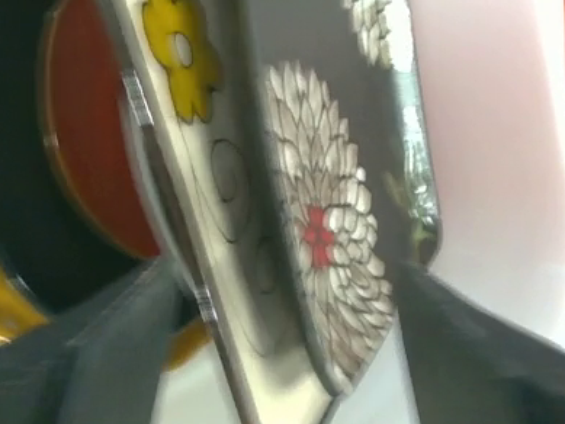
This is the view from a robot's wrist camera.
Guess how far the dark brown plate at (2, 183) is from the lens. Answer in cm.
I'd say 16.5 cm.

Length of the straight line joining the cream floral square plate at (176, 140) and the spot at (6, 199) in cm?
Straight line: 5.4 cm.

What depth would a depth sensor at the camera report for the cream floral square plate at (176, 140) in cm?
Roughly 15.9 cm.

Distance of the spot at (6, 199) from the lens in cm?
16.6 cm, roughly.

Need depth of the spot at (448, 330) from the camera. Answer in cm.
The depth is 9.7 cm.

